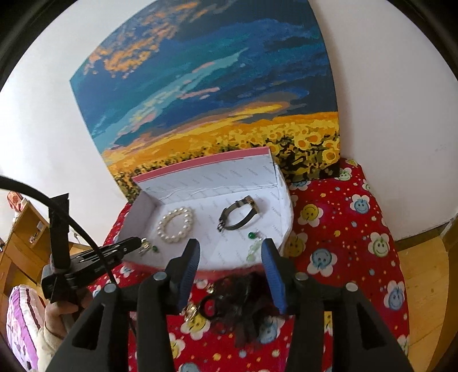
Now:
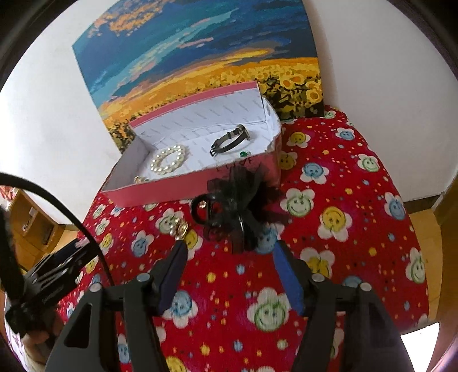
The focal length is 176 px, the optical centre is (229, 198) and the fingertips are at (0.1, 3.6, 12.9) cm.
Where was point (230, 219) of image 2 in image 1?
[235, 322]
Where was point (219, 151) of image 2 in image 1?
[227, 228]
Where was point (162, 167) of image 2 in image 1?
[169, 235]
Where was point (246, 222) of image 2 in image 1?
[249, 328]
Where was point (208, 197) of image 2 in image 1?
[215, 297]
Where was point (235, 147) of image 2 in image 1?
[243, 225]
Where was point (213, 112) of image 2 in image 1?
[220, 175]
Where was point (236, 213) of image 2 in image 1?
[240, 319]
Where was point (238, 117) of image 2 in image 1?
[247, 181]
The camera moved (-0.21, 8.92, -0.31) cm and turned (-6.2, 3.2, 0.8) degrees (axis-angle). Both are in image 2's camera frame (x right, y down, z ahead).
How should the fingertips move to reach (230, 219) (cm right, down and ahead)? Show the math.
Same point in image 1: (235, 322)
Lens distortion: too large to triangulate
Depth by eye ≈ 16.0 cm
Right of the camera = (x − centre x) × depth / focal length = (230 − 229) × 16.0 / 176 = 0.1 cm
Down from the camera = (y − centre y) × depth / focal length = (219 − 198) × 16.0 / 176 = 1.9 cm
Offset = (right, down, depth) − fingertips = (0.1, 1.9, 16.0) − (0.1, 3.6, 12.9) = (0.0, -1.7, 3.1) cm
Is that point where the fingertips would close? no
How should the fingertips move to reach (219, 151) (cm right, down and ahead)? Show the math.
Same point in image 1: (227, 228)
Lens distortion: small
With the camera's turn undone = (227, 228) rotated by (6.2, -3.2, -0.8) degrees = (218, 209)
Shift in y = 209 − 151 = 58 px
Pixels from centre = 209 − 198 = 11 px
Depth = (focal length × move down − pixels from centre × move ahead) / shift = (176 × 8.92 − 11 × (-0.31)) / 58 = (1569.92 − (-3.41)) / 58 = 1573.33 / 58 = 27.1 cm
Right of the camera ≈ -1.6 cm
Down from the camera ≈ -7.4 cm
Offset = (right, down, depth) − fingertips = (-1.6, -7.4, 27.1) − (0.1, 3.6, 12.9) = (-1.7, -11.0, 14.2) cm
Is that point where the fingertips would close? no
